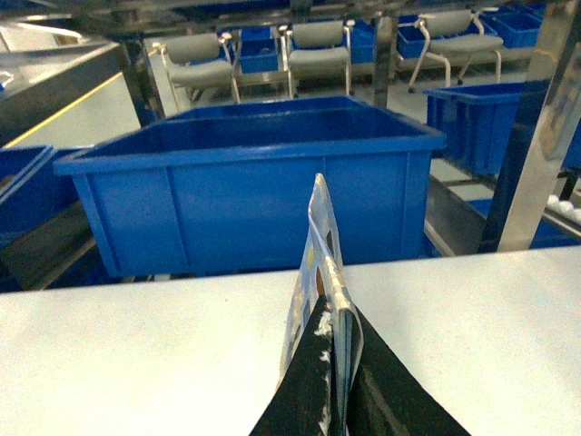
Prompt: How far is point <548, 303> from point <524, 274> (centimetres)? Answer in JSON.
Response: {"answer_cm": 4.0}

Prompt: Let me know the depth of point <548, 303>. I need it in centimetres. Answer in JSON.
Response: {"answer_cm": 35.5}

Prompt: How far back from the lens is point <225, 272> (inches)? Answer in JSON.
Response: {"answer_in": 19.8}

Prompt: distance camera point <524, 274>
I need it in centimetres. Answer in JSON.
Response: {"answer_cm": 38.7}

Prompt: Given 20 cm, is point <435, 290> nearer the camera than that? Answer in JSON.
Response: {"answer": false}

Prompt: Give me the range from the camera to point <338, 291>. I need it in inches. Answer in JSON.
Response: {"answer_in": 3.6}

